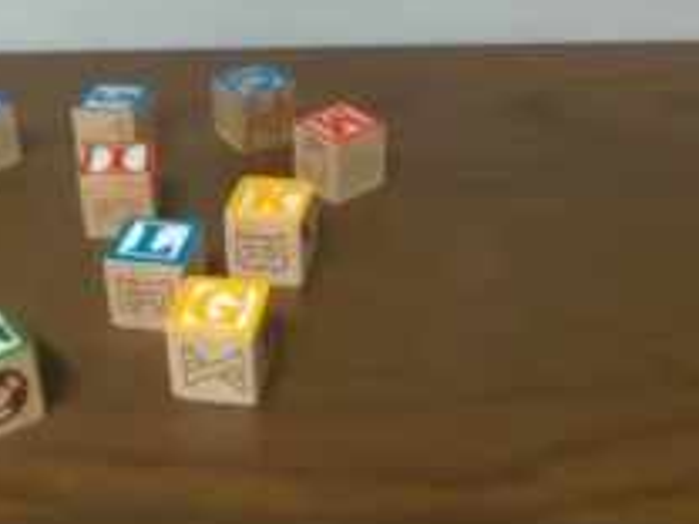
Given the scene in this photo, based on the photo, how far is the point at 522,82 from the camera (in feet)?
1.876

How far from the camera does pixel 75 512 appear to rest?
32.4cm

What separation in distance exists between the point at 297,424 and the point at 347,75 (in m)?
0.269

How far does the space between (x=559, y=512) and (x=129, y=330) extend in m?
0.164

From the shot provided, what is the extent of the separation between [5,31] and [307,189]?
0.279 meters

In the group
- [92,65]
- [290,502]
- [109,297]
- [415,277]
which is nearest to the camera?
[290,502]

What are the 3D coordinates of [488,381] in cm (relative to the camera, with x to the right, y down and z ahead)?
(4.6, 4.0, 37.8)

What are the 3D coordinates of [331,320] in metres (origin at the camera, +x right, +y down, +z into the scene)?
(-0.008, 0.021, 0.403)

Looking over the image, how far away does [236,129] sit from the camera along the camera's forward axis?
50.3 cm

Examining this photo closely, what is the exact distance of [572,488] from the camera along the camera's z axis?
33.8 centimetres

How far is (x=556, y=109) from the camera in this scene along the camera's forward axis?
1.803 feet

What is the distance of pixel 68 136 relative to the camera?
0.524m

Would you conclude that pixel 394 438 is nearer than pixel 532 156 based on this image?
Yes

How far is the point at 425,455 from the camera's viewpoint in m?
0.348

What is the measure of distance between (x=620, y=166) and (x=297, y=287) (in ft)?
0.557

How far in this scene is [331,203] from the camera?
471 millimetres

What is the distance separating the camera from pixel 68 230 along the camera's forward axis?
0.454m

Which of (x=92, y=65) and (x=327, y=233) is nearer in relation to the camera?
(x=327, y=233)

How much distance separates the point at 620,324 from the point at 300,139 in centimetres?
15.2

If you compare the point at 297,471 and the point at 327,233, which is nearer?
the point at 297,471

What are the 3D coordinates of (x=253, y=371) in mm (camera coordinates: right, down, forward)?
(-32, 35, 358)

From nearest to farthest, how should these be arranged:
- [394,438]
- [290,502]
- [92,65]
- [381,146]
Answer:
[290,502] < [394,438] < [381,146] < [92,65]

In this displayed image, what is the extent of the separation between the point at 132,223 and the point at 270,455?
0.105 m
